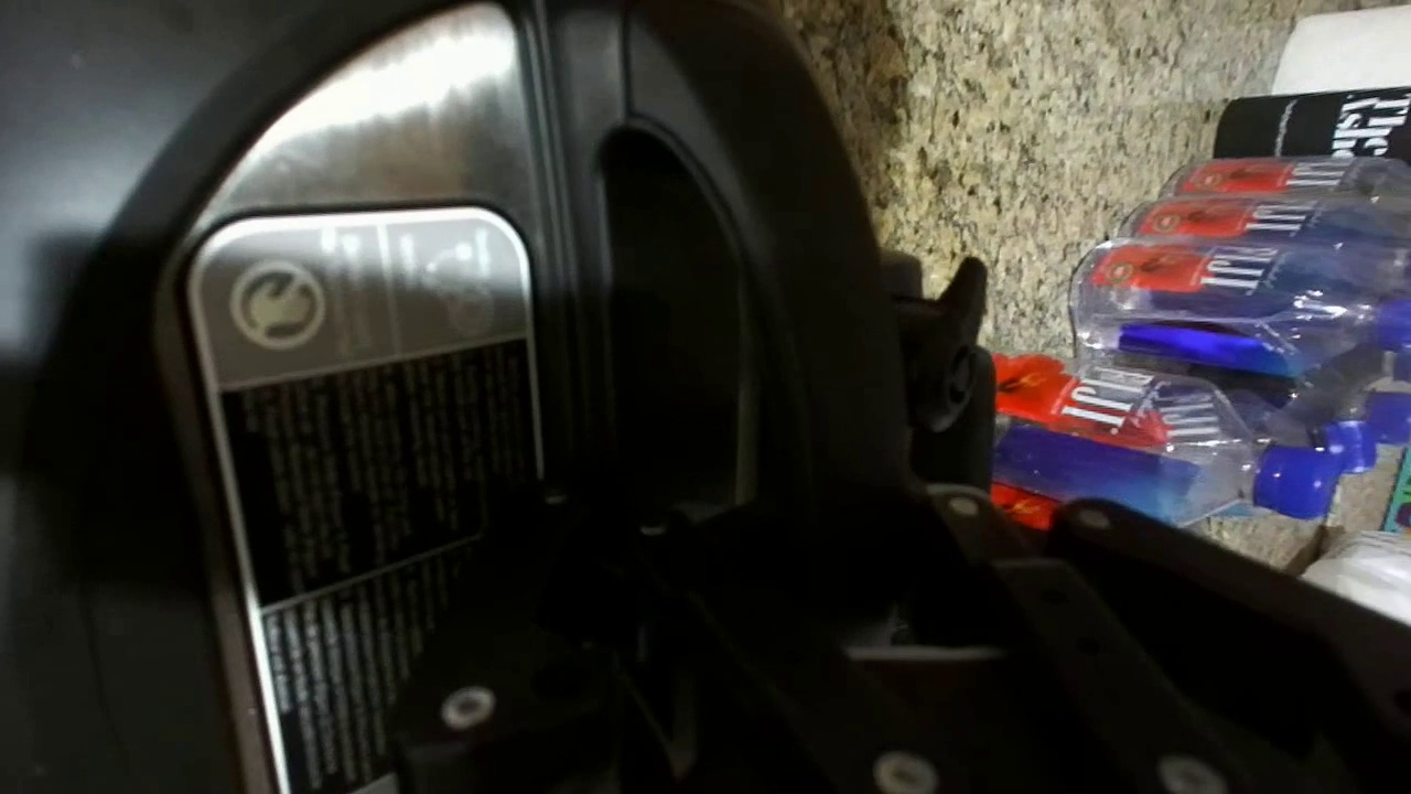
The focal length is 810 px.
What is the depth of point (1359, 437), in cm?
43.7
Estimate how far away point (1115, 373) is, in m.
0.396
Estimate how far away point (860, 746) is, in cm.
7.2
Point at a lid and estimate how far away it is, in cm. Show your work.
Location: (1295, 481)
Edges: (1286, 514), (1307, 447)
Apparent size = √((1307 - 1286)² + (514 - 447)²) = 70 px
True size ≈ 3.7 cm
Distance from the camera = focal length · true size / apparent size = 810 · 3.7 / 70 = 42.8 cm
